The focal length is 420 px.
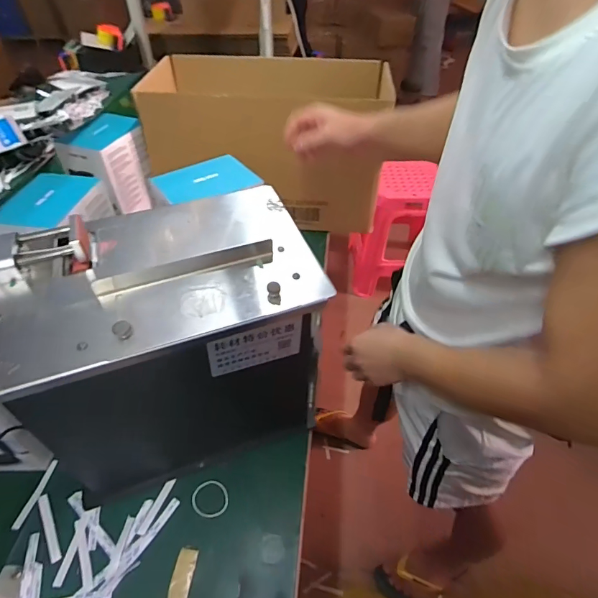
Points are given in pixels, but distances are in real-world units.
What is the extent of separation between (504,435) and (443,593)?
79.9 cm

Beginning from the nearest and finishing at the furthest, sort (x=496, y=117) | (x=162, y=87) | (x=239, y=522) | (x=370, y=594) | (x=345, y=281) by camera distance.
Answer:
1. (x=496, y=117)
2. (x=239, y=522)
3. (x=162, y=87)
4. (x=370, y=594)
5. (x=345, y=281)

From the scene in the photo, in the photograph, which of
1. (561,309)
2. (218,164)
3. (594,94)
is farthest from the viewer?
(218,164)

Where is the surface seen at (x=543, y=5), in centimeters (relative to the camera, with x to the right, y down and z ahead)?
(19.4, -23.3, 32.9)

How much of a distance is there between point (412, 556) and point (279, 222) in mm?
1091

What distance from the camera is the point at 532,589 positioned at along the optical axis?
1242mm

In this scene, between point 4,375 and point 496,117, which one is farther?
point 496,117

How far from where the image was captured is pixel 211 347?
1.362 feet

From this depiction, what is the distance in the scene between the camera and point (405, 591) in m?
1.122

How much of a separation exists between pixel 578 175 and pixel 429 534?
3.788ft

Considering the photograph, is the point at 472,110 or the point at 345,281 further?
the point at 345,281

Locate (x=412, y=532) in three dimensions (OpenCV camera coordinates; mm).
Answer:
(317, 656, 1166)

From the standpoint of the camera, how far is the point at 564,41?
29.7cm

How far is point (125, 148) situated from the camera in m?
0.845

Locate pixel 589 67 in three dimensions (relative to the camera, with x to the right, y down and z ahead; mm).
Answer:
(186, -148, 267)

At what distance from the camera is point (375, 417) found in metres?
1.333

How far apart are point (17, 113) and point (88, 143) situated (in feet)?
2.838

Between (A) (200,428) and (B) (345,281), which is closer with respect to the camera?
(A) (200,428)

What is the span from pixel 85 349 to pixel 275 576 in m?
0.352

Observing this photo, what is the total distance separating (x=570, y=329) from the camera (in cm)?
33.7

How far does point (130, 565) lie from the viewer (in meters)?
0.497

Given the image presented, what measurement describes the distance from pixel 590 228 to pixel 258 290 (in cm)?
26.9

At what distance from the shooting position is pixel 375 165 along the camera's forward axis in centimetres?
88.7
